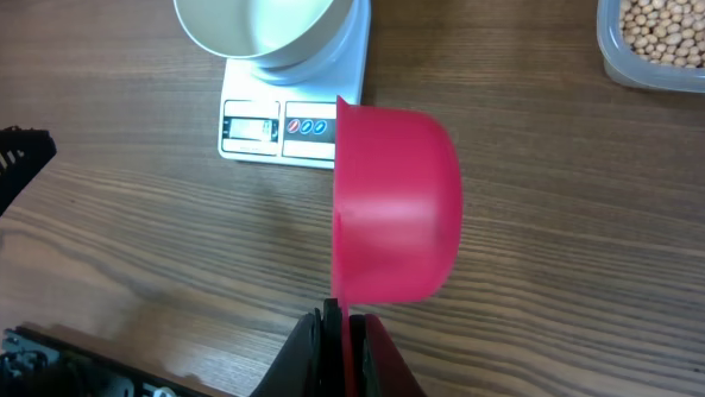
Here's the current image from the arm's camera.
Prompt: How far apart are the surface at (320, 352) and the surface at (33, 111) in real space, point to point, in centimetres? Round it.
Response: Best guess: 66 cm.

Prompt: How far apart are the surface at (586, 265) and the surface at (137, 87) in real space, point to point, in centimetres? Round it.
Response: Best guess: 52 cm.

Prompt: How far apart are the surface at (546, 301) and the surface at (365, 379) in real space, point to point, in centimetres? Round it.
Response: Best guess: 30 cm.

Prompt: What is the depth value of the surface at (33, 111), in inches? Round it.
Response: Depth: 21 in.

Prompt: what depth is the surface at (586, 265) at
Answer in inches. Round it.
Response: It's roughly 12 in from the lens.

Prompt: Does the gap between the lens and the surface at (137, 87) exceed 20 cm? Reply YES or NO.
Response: YES

